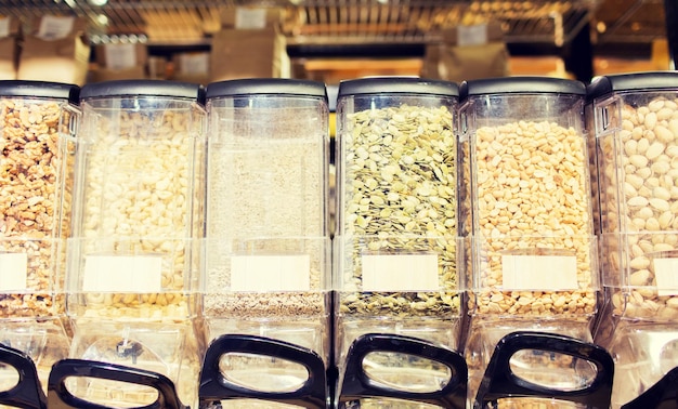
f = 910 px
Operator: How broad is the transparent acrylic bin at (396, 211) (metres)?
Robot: roughly 0.16 metres
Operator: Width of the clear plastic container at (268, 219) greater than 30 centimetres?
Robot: no
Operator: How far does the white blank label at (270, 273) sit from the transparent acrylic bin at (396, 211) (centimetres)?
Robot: roughly 18 centimetres
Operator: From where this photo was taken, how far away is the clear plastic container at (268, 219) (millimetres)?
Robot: roughly 1193 millimetres
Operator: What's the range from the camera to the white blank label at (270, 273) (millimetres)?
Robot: roughly 1165 millimetres
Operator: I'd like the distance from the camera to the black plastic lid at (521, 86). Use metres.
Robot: roughly 1.23 metres
